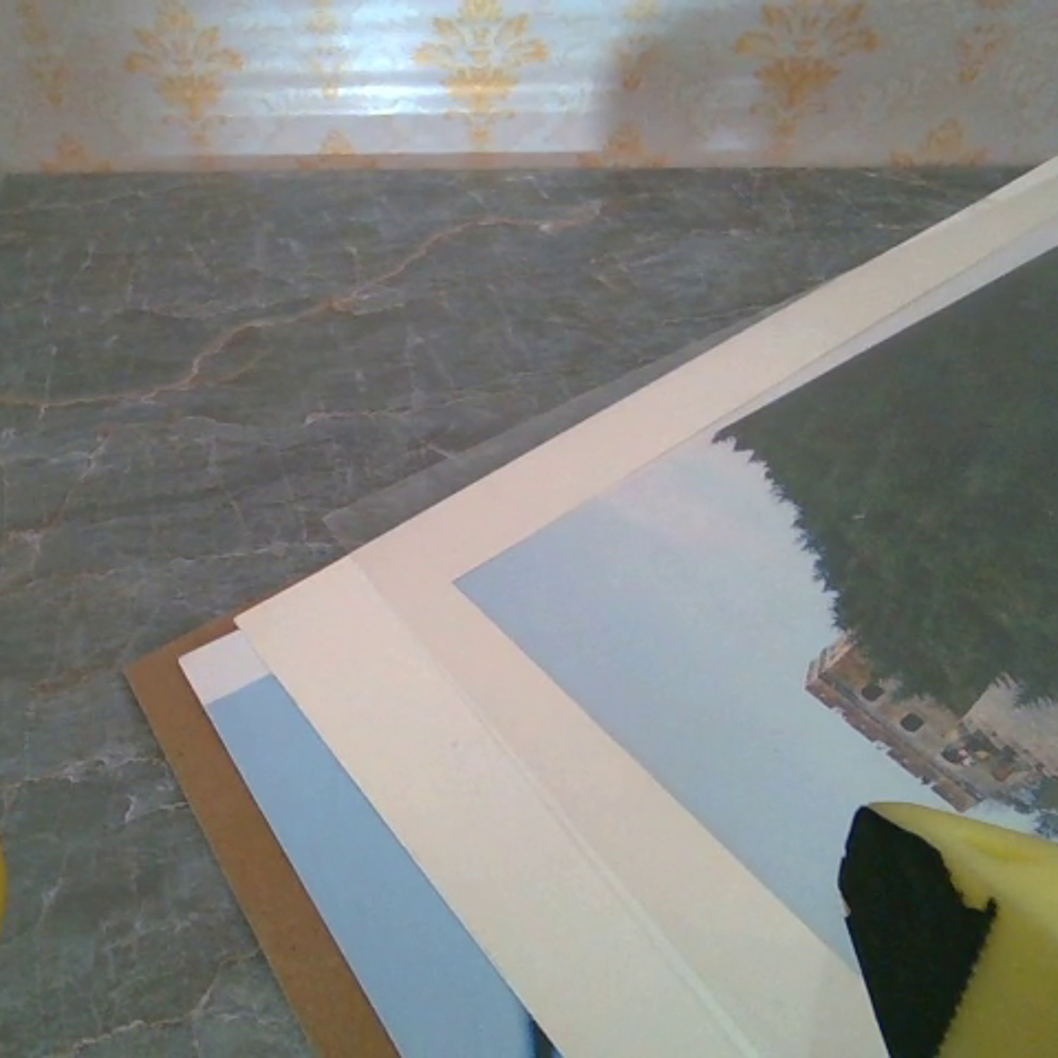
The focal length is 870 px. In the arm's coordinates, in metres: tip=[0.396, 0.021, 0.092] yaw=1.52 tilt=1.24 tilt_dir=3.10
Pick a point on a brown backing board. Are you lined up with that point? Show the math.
Brown backing board: pixel (327, 997)
Going straight down, the gripper lands at: (432, 1053)
Offset right in the picture ≈ -0.019 m
Offset up in the picture ≈ 0.009 m
Picture right, in the arm's axes = (cos(yaw), sin(yaw)) = (cos(1.52), sin(1.52)) = (0.051, 0.999)
Picture up, in the arm's axes = (-sin(yaw), cos(yaw)) = (-0.999, 0.051)
Move = offset right × picture right + offset up × picture up = -0.019 × (0.051, 0.999) + 0.009 × (-0.999, 0.051) = (-0.010, -0.019) m
Target = tip + move = (0.396, 0.021) + (-0.010, -0.019) = (0.386, 0.002) m
Distance to move = √((-0.010)² + (-0.019)²) = 0.021 m
Lined up (within 0.02 m)? 0.021 ≥ 0.02, so no
